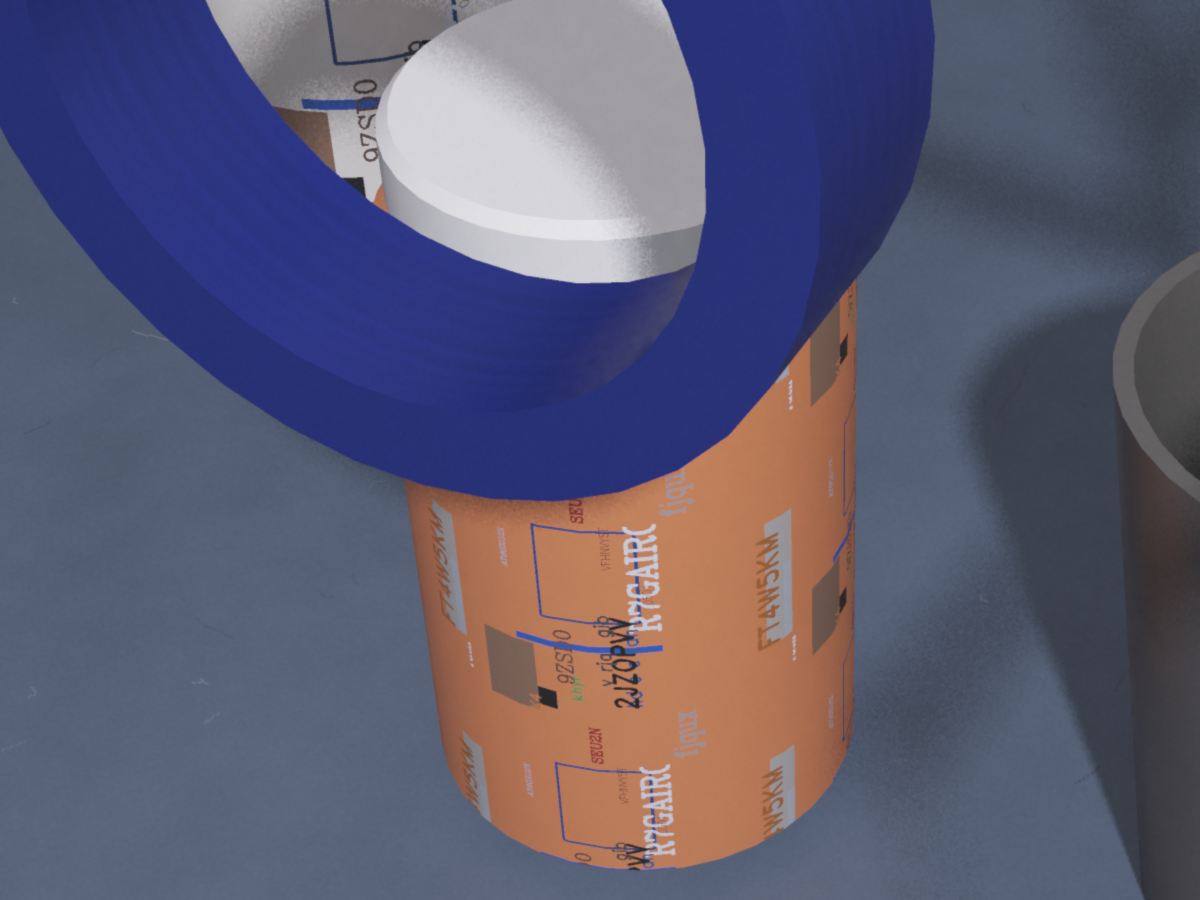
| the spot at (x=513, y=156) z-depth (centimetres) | 36.8 |
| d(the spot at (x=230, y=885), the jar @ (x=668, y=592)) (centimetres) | 10.7 |
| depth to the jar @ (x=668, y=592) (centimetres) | 39.3 |
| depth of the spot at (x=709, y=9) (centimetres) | 20.9 |
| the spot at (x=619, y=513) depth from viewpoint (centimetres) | 38.2 |
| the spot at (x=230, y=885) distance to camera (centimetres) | 44.6 |
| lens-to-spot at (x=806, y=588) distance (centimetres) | 40.9 |
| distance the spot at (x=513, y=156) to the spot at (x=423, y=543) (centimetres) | 7.7 |
